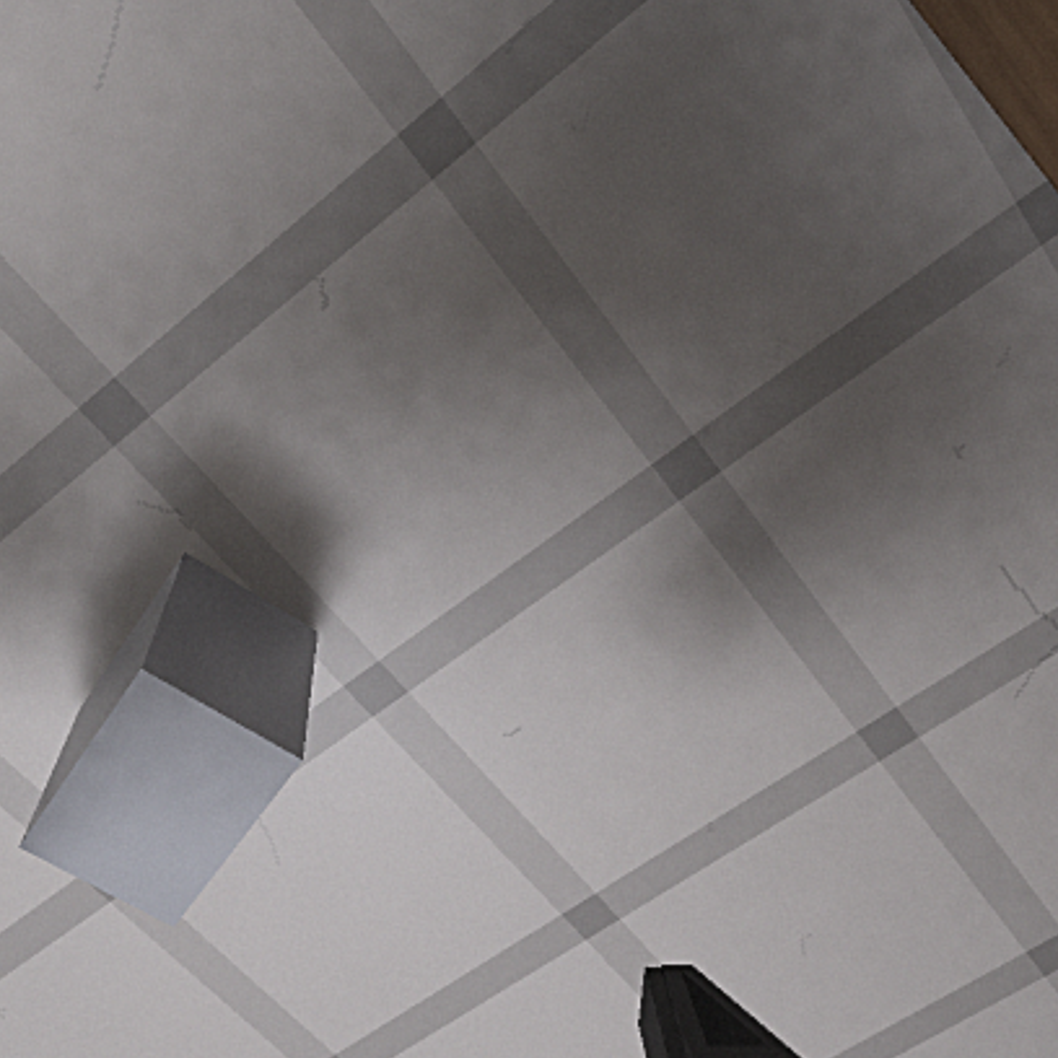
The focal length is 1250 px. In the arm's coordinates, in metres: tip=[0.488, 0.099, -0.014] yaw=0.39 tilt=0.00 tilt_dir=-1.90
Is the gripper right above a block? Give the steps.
Block: at (180, 742)
Going straight down, the gripper lands at: (322, 759)
Offset right in the image ≈ -0.015 m
Offset up in the image ≈ 0.024 m
Image right, in the arm's axes = (cos(yaw), sin(yaw)) = (cos(0.39), sin(0.39)) = (0.925, 0.380)
Image up, in the arm's axes = (-sin(yaw), cos(yaw)) = (-0.380, 0.925)
Move = offset right × image right + offset up × image up = -0.015 × (0.925, 0.380) + 0.024 × (-0.380, 0.925) = (-0.023, 0.017) m
Goal = tip + move = (0.488, 0.099) + (-0.023, 0.017) = (0.465, 0.116) m
Distance to move = √((-0.023)² + 0.017²) = 0.029 m
Lined up (within 0.02 m)? 0.029 ≥ 0.02, so no
